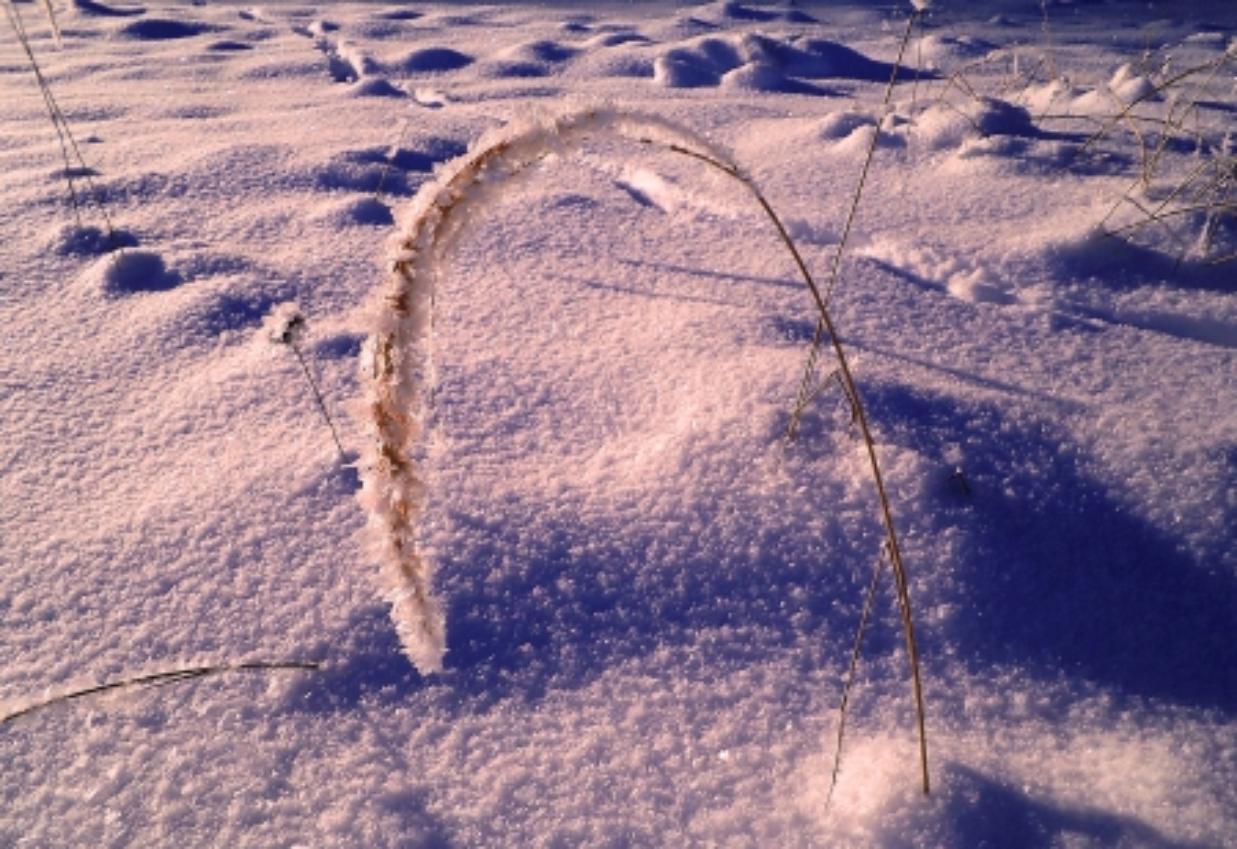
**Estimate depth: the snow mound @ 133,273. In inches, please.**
roughly 27.5 inches

